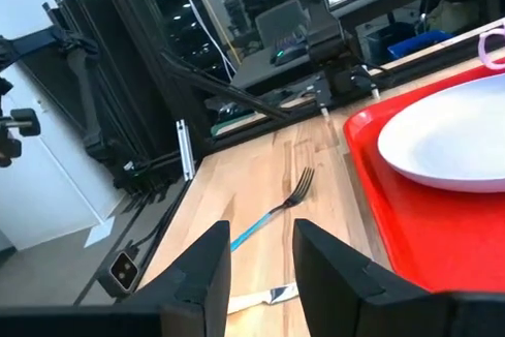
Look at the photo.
(1) Check the distance from my fingertips to the tray at (468, 241).
(A) 1245 mm
(B) 598 mm
(C) 138 mm
(D) 287 mm
Solution: (D)
(2) How far forward must the end effector still travel before its fingertips come level with the fork at (296, 196)?
(A) 356 mm
(B) 1028 mm
(C) 605 mm
(D) 1745 mm
Solution: (A)
(3) How far across, left or right, is the fork at (296, 196) from the jaws?
(A) right: 90 mm
(B) left: 90 mm
Solution: (A)
